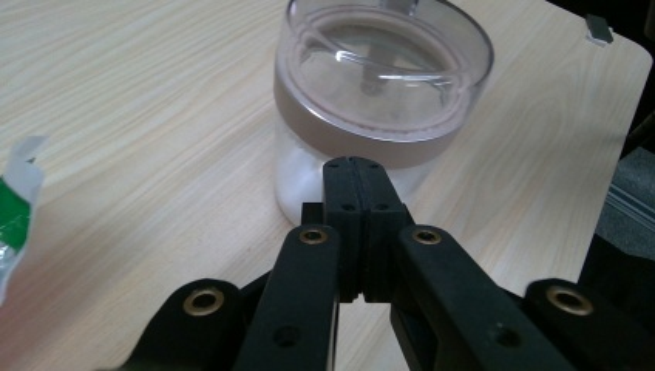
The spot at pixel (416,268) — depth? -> 2.6 inches
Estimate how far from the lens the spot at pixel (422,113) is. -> 4.9 inches
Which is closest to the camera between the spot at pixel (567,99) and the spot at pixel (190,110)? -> The spot at pixel (190,110)
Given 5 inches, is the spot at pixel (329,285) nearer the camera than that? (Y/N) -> Y
